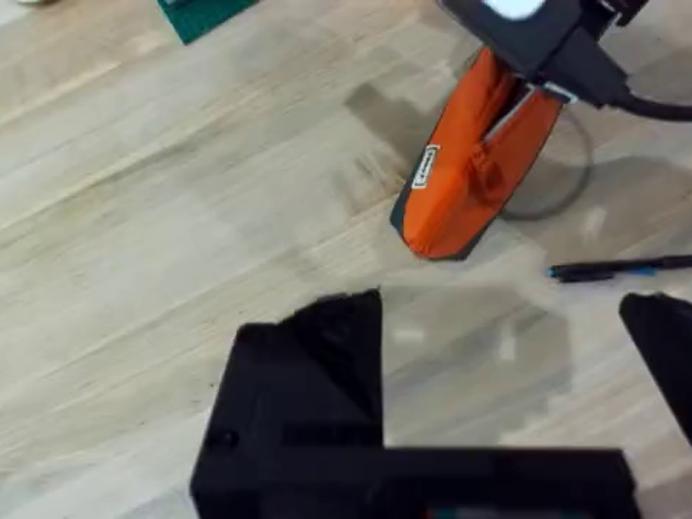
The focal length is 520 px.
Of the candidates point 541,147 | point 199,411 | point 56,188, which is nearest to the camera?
point 541,147

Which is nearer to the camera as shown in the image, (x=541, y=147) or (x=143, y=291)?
(x=541, y=147)

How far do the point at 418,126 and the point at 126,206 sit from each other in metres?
0.275

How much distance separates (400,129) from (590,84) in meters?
0.298

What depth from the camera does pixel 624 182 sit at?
449 millimetres

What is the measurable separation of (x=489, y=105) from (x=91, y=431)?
427 mm

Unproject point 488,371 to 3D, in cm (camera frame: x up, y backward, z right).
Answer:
(-9.6, -44.3, 12.2)

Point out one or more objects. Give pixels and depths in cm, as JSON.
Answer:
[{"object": "pen", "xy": [632, 267], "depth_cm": 43.3}]

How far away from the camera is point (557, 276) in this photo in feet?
1.438

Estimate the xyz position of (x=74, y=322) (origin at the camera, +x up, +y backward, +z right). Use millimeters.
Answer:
(-56, -484, -241)

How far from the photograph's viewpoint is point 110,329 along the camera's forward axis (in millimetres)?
480

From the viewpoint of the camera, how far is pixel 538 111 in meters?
0.392

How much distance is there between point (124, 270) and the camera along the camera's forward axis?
0.485 meters

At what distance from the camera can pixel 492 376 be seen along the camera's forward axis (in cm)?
44.2

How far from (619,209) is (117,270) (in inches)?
17.68

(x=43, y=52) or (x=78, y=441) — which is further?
(x=43, y=52)

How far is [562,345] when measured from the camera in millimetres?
439

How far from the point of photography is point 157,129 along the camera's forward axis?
1.632ft
